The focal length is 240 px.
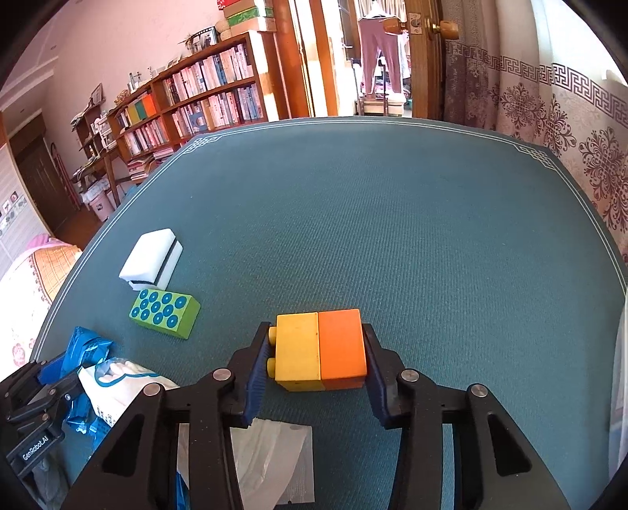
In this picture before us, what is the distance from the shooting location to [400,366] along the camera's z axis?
0.082m

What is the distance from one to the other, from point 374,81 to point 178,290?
281.0 cm

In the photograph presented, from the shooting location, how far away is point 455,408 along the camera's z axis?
61 mm

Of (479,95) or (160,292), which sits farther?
(479,95)

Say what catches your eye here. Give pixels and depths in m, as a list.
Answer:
- yellow-and-orange toy brick (320, 349): 0.097 m

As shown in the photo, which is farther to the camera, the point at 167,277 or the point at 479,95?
the point at 479,95

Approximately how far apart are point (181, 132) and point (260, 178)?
5.104 feet

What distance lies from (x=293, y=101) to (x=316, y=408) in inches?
56.97

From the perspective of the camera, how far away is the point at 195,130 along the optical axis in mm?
1256

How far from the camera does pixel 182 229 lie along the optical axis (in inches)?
9.01

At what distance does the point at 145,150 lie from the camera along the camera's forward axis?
4.829ft

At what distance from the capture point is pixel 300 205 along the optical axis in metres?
0.217

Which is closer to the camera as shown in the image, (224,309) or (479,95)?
(224,309)

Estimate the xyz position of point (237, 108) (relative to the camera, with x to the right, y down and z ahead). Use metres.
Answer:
(-0.434, -0.884, 1.098)

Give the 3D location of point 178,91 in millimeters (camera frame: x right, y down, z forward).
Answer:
(-867, -1111, 1050)

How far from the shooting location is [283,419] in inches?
4.24

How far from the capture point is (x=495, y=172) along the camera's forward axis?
21.6 centimetres

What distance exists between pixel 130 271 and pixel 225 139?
33.8cm
